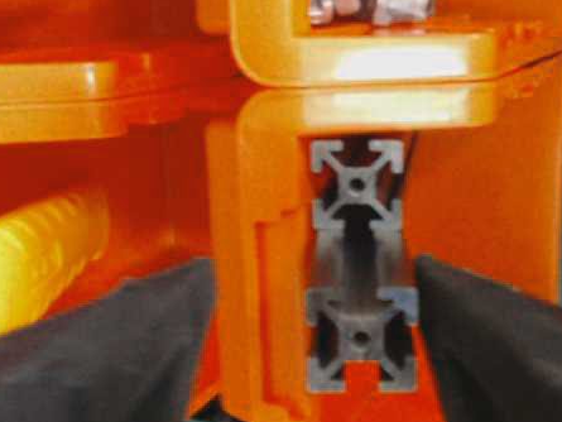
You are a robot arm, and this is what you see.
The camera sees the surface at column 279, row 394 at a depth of 20 centimetres.
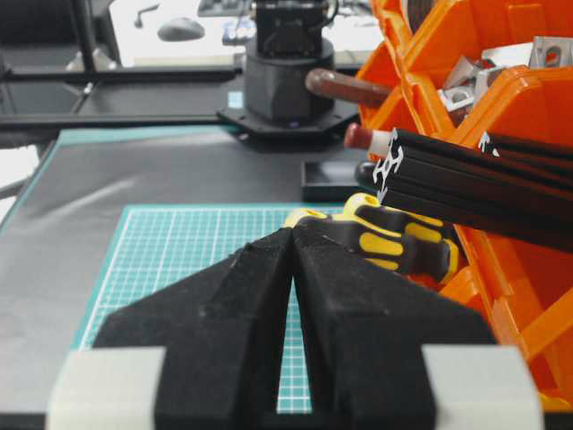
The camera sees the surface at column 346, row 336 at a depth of 8 centimetres.
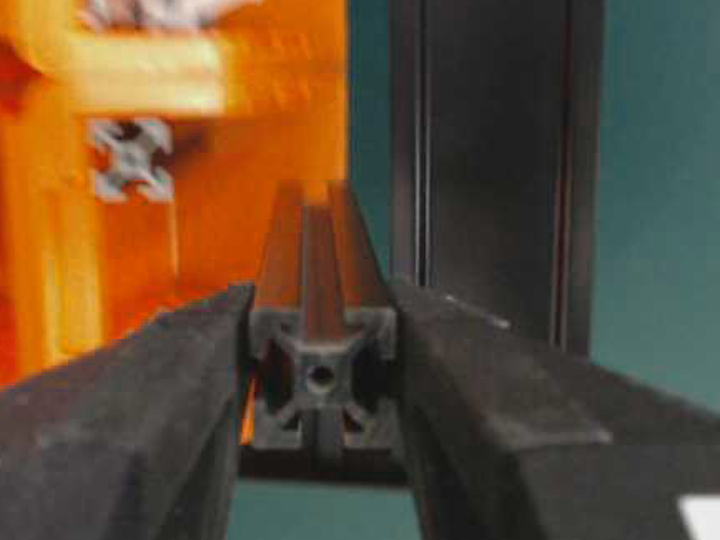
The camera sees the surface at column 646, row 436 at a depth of 9 centimetres.
